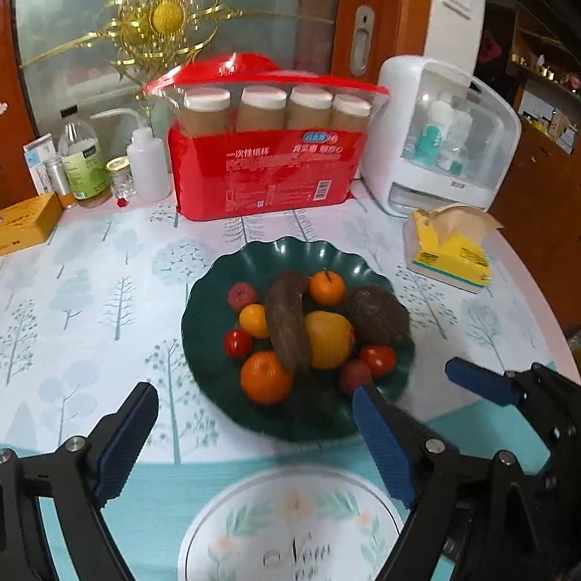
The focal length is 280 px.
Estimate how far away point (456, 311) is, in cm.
32.0
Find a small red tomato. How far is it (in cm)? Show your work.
Position in the image: (237, 343)
Edge pixels: (237, 359), (239, 328)
Size in pixels = sqrt((239 - 237)**2 + (359 - 328)**2) = 31 px
Actual size ~ 2.9 cm
Depth = focal length * actual size / size in pixels = 280 * 2.9 / 31 = 26.2 cm
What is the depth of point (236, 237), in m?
0.38
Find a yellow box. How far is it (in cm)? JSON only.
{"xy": [22, 225], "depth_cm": 34.7}
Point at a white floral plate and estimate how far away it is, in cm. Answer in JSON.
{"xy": [301, 530], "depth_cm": 18.5}
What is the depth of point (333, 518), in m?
0.19
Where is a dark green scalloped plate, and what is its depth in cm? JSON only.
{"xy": [316, 412], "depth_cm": 24.1}
